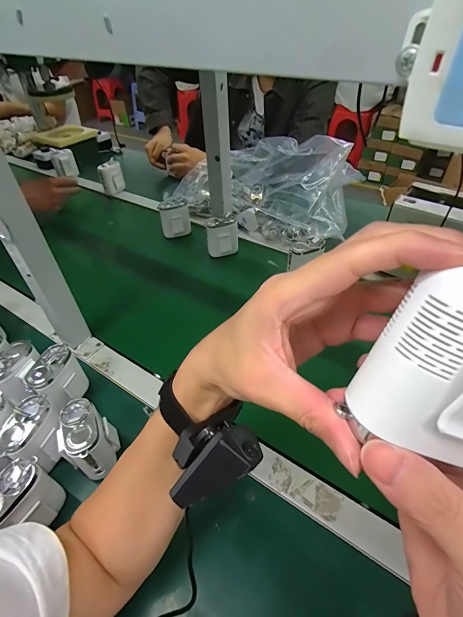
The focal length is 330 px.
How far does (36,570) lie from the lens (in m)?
0.224

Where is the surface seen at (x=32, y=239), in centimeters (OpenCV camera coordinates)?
(-26.2, -9.0, 43.6)

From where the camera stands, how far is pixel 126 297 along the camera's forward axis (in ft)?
2.058

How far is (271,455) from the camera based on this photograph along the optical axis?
41.9cm

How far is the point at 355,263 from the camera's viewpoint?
0.139 meters

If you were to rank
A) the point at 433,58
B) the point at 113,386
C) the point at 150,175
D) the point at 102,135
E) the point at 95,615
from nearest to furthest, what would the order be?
the point at 433,58, the point at 95,615, the point at 113,386, the point at 102,135, the point at 150,175

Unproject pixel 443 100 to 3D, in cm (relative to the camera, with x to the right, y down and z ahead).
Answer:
(7.1, -7.0, 11.1)

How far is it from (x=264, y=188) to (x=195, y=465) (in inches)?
33.21

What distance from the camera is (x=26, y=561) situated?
224 millimetres

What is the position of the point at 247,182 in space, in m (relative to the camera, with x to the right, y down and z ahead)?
(0.043, -0.348, 0.910)

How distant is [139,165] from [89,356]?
1085mm

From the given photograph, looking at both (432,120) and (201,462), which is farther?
(201,462)

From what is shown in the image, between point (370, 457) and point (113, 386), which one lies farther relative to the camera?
point (113, 386)

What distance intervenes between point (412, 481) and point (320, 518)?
0.292 metres

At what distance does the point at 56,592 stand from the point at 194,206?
0.780 m

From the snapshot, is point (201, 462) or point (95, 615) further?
point (95, 615)

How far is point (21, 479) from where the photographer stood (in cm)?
33.4

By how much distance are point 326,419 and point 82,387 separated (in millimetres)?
414

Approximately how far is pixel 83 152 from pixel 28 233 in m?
1.003

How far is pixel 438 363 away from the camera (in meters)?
0.124

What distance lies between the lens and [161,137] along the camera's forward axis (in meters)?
1.034

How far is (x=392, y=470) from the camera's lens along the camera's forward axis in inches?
5.26

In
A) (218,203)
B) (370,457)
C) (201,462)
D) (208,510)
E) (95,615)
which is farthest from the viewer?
(218,203)
